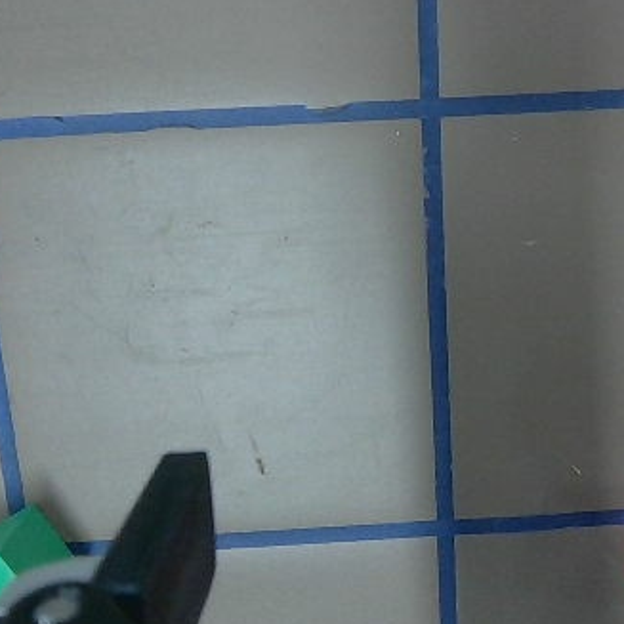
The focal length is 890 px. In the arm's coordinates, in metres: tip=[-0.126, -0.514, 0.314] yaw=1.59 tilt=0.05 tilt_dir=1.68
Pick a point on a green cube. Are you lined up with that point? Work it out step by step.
Green cube: at (23, 542)
Where the gripper would land: (420, 202)
Offset right in the picture ≈ -0.214 m
Offset up in the picture ≈ -0.176 m
Picture right, in the arm's axes = (cos(yaw), sin(yaw)) = (cos(1.59), sin(1.59)) = (-0.019, 1.000)
Picture up, in the arm's axes = (-sin(yaw), cos(yaw)) = (-1.000, -0.019)
Move = offset right × picture right + offset up × picture up = -0.214 × (-0.019, 1.000) + (-0.176) × (-1.000, -0.019) = (0.180, -0.211) m
New position = tip + move = (-0.126, -0.514) + (0.180, -0.211) = (0.054, -0.725) m
Length of the move = √(0.180² + (-0.211)²) = 0.277 m
Lined up (within 0.02 m)? 0.277 ≥ 0.02, so no
